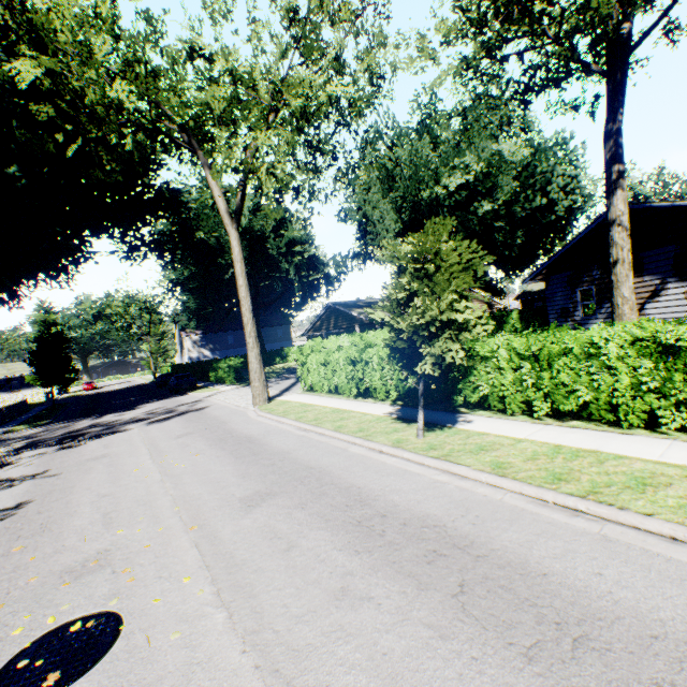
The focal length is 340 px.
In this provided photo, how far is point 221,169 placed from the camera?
15.8 meters

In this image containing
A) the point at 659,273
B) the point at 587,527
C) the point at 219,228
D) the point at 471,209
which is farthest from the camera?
the point at 219,228

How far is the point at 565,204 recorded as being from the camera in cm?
3097

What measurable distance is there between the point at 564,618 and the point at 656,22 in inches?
671

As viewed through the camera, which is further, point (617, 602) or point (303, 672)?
point (617, 602)

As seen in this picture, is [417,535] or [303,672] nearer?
[303,672]

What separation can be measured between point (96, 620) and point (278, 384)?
71.1ft

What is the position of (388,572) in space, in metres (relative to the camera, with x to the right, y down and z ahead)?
(0.54, 2.77, 4.15)

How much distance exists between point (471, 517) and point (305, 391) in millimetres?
15803

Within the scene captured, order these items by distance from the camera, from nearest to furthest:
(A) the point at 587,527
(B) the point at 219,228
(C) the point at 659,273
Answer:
(A) the point at 587,527 → (C) the point at 659,273 → (B) the point at 219,228

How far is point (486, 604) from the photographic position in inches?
137

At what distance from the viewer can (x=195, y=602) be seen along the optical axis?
4.12 m

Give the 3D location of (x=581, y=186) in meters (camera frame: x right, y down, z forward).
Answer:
(21.34, -14.11, 30.83)

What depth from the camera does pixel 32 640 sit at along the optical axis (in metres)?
3.91

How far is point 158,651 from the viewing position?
3.51 m

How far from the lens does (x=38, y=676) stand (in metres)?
3.42

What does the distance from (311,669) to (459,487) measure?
12.3 feet

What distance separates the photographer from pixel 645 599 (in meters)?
3.29

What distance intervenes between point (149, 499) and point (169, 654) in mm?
4721

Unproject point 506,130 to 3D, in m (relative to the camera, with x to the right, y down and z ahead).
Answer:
(18.14, -23.77, 38.31)

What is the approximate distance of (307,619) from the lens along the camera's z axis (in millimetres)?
3625

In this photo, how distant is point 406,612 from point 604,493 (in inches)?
138
